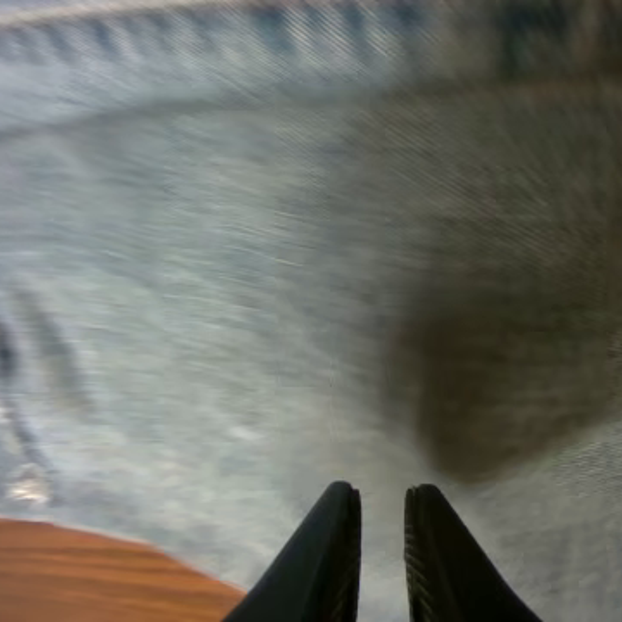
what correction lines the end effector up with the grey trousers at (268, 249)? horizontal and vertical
28 mm to the left, 27 mm up

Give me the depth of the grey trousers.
approximately 139 mm

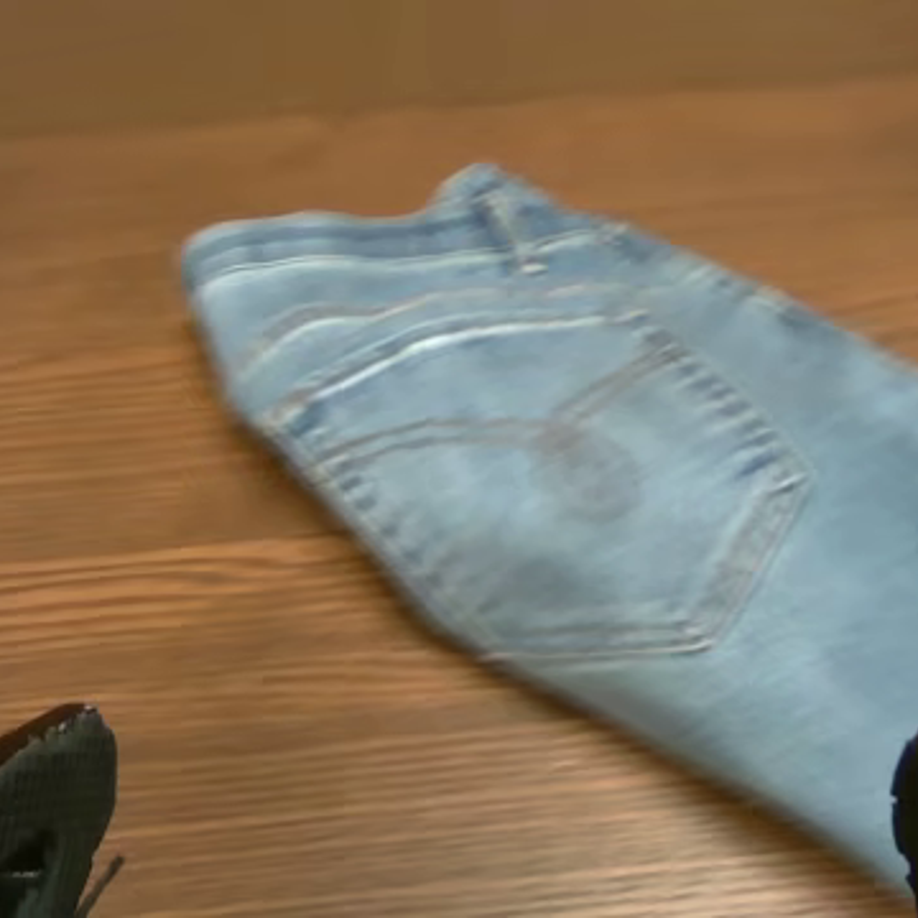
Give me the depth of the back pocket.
approximately 238 mm

